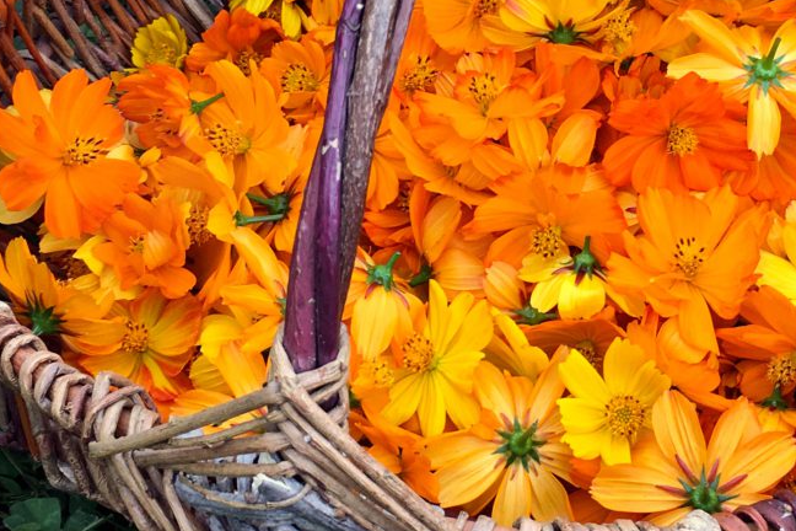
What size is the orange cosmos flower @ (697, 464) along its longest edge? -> 6.0 centimeters
